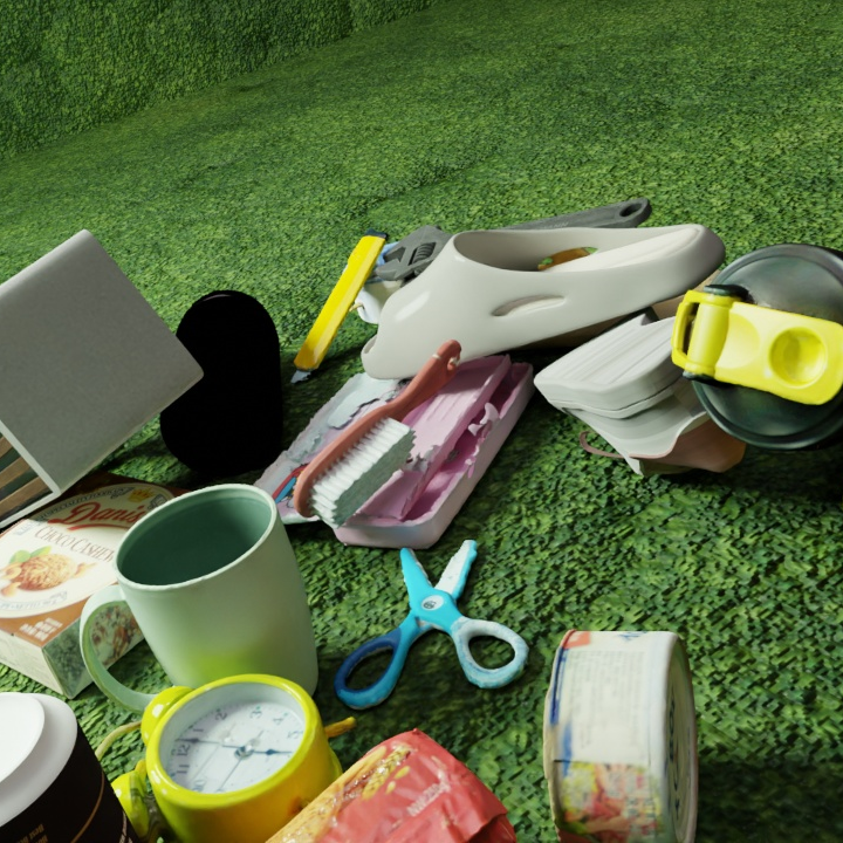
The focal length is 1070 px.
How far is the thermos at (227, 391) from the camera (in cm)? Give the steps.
Edges: (220, 290), (220, 478)
Physical size across the view ≈ 14.8 cm
Apparent size = 478 − 290 = 188 px
Depth = focal length × physical size ÷ apparent size = 1070 × 14.8 ÷ 188 = 84.2 cm
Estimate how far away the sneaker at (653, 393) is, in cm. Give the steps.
Edges: (633, 317), (721, 472)
Physical size across the view ≈ 10.8 cm
Apparent size = √((721 − 633)² + (472 − 317)²) = 178 px
Depth = focal length × physical size ÷ apparent size = 1070 × 10.8 ÷ 178 = 64.9 cm
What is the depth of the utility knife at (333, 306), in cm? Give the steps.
Edges: (378, 230), (294, 383)
Physical size across the view ≈ 14.8 cm
Apparent size = √((378 − 294)² + (383 − 230)²) = 175 px
Depth = focal length × physical size ÷ apparent size = 1070 × 14.8 ÷ 175 = 90.5 cm
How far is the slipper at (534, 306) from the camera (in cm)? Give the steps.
Edges: (362, 350), (725, 249)
Physical size across the view ≈ 25.6 cm
Apparent size = √((725 − 362)² + (350 − 249)²) = 377 px
Depth = focal length × physical size ÷ apparent size = 1070 × 25.6 ÷ 377 = 72.7 cm
